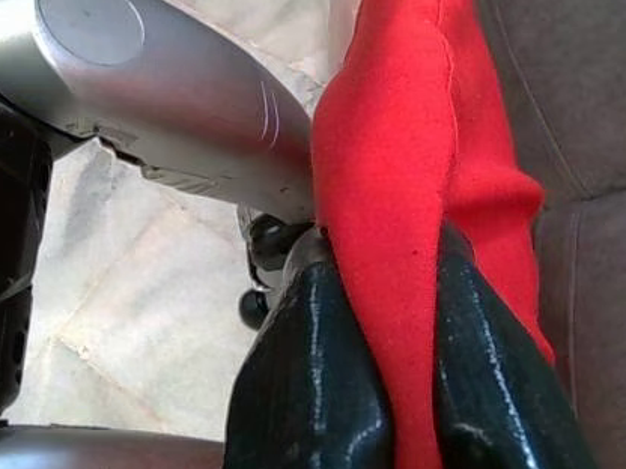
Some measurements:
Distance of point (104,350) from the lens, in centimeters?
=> 95.9
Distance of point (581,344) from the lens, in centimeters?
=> 43.8
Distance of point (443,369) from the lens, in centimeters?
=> 6.0
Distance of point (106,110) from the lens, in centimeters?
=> 28.3
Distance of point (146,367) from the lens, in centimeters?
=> 93.1
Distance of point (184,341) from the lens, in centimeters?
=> 93.2
